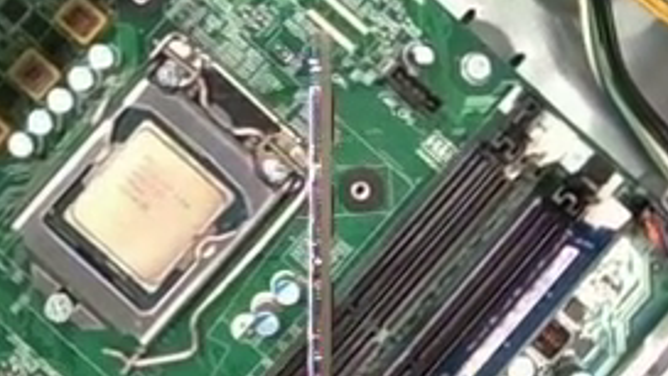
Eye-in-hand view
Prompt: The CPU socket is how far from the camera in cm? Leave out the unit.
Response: 24.3

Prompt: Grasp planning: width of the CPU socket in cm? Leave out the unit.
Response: 6.7

